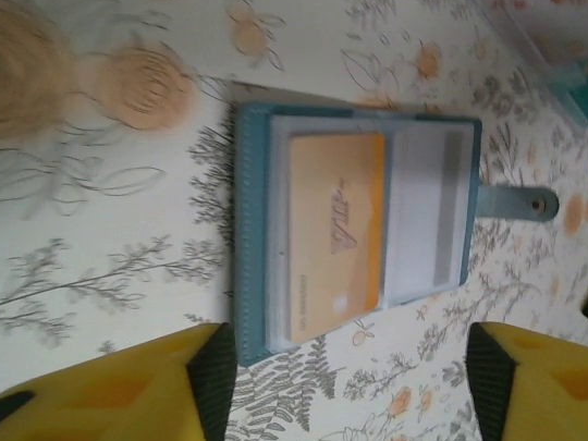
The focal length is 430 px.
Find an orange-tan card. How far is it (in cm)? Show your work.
Location: (335, 178)
Edge pixels: (334, 327), (337, 135)
Size in the image = sqrt((337 - 334)^2 + (327 - 135)^2) = 192 px
Physical size ≈ 8.6 cm
Distance from the camera = focal length * physical size / size in the image = 430 * 8.6 / 192 = 19.3 cm
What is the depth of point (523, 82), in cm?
28.9
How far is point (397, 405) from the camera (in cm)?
25.4
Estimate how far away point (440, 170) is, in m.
0.224
